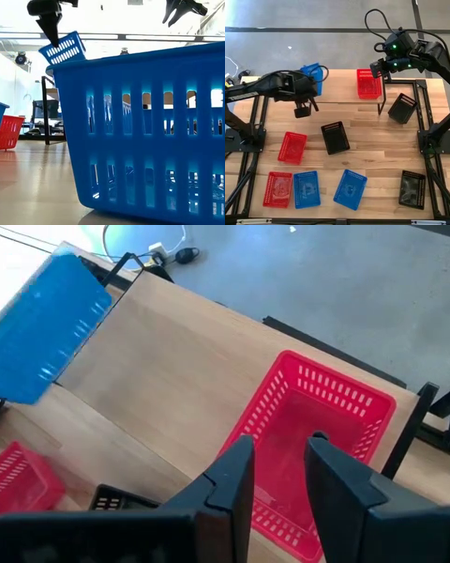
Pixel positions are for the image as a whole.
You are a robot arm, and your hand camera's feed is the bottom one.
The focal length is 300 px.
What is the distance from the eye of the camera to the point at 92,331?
1.415 ft

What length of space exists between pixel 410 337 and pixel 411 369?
0.16 m

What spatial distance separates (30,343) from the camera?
362 millimetres

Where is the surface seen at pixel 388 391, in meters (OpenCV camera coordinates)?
(0.161, -0.002, 0.285)

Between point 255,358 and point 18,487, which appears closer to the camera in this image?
point 255,358

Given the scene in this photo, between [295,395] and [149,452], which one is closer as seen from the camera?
[295,395]

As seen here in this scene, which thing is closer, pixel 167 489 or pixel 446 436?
pixel 446 436

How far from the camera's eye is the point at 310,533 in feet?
0.88

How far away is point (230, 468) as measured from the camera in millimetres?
77

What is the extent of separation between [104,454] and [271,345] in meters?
0.35

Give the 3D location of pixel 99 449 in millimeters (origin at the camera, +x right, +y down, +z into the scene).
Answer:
(-214, 96, 540)

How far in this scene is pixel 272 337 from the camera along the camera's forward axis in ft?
1.19

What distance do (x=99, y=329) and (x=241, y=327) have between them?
0.20 m

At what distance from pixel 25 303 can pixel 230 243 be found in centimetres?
165.3

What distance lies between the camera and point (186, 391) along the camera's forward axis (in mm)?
367

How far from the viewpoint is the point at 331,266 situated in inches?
60.81

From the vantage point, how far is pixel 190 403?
361mm
